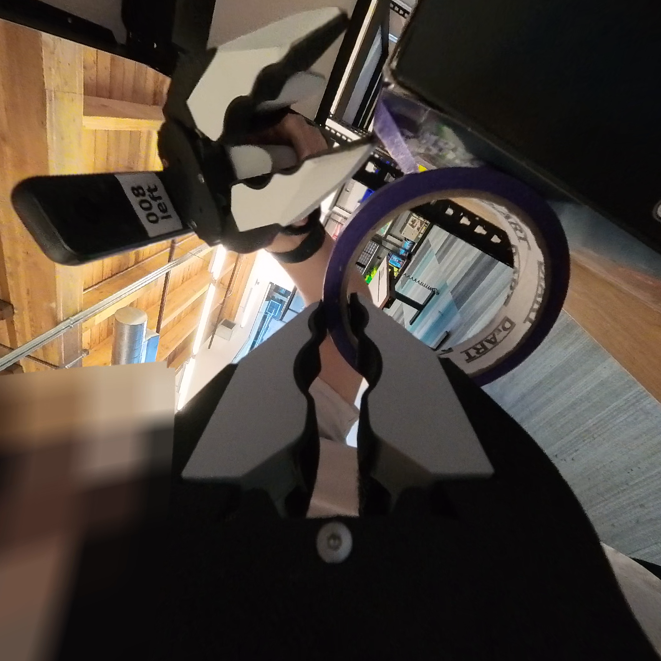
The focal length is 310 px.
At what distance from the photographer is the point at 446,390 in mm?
84

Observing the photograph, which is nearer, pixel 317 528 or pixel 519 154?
pixel 317 528

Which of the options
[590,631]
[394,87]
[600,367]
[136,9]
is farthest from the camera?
[600,367]

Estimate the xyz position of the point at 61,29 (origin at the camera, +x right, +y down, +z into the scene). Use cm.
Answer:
(-23.8, -26.9, 28.1)

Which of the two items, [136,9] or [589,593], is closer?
[589,593]

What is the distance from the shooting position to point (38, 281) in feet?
6.605

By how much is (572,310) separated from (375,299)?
9.983 ft

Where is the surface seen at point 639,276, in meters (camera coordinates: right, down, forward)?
(0.152, -0.027, 0.146)

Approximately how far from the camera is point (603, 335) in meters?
0.273

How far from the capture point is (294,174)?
0.142 meters

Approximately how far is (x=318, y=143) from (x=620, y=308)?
0.296m

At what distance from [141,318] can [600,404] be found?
3.406 meters

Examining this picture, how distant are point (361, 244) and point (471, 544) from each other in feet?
0.312

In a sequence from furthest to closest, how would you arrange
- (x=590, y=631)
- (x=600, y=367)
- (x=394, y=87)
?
(x=600, y=367) → (x=394, y=87) → (x=590, y=631)

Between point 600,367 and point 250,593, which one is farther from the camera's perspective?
point 600,367

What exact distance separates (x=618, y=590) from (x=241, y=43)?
201 millimetres

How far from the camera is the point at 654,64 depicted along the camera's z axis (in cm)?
7.5

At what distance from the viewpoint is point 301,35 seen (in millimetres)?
114

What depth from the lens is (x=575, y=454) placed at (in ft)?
4.640

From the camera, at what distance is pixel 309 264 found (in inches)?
13.05

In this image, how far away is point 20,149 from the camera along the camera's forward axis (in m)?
1.584

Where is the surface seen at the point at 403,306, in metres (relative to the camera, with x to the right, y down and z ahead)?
(1.191, -0.391, 4.914)

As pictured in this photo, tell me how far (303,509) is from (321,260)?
23.4 centimetres
